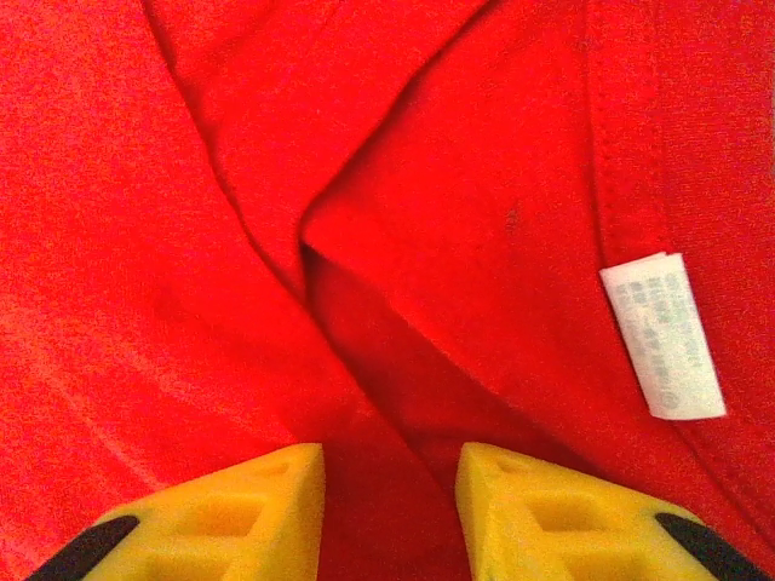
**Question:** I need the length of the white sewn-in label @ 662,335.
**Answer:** 2.9 centimetres

